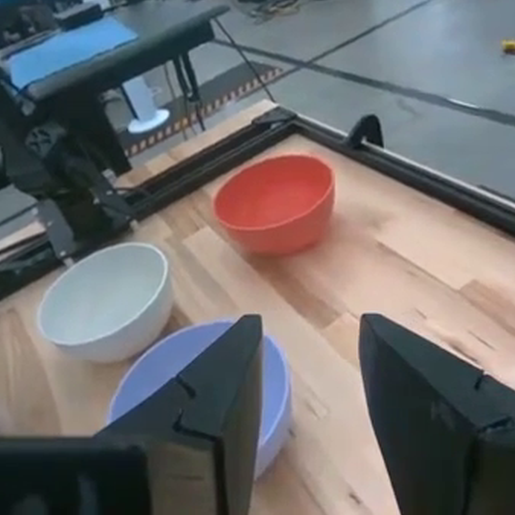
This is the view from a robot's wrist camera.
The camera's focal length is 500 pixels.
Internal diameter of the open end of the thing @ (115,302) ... 13.9 centimetres
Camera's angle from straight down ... 51°
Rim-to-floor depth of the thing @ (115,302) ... 6.2 centimetres
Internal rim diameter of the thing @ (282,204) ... 14.6 centimetres
